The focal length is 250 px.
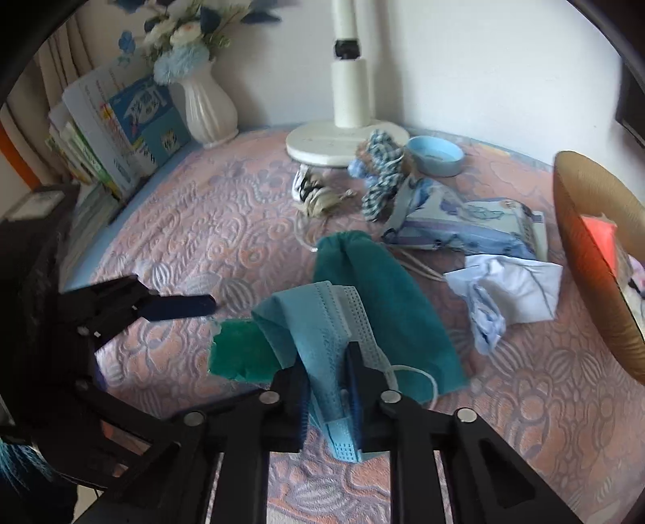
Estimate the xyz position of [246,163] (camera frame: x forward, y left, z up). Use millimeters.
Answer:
(281, 100, 156)

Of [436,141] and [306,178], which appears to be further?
[436,141]

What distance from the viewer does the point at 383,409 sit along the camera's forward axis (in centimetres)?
7.3

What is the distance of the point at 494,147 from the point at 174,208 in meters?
0.45

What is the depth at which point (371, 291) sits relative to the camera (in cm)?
14.6

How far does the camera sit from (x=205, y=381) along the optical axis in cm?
14.8

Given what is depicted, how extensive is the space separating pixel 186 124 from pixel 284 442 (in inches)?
24.54

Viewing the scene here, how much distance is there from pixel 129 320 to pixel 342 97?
324 millimetres

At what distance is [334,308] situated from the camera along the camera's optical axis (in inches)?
4.82

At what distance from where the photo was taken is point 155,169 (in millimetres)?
390

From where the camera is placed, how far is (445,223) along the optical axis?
141 millimetres

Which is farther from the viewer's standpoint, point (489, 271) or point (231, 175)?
point (231, 175)

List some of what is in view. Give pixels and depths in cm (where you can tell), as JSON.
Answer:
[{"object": "teal cloth", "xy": [387, 298], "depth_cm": 14.3}, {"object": "crumpled white cloth", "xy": [504, 290], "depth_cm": 12.0}, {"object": "pink bedspread", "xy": [202, 242], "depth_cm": 21.8}, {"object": "patterned pouch", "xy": [468, 230], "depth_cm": 13.4}, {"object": "light blue face mask", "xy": [323, 335], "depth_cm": 10.6}, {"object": "brown bowl", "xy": [597, 258]}]

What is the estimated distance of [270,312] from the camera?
119 mm

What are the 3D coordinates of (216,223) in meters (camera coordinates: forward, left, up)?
(0.230, 0.110, 0.063)

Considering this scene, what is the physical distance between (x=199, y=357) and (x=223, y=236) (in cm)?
11.3

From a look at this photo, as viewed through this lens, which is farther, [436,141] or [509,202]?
[436,141]

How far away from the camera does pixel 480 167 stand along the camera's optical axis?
0.22 meters
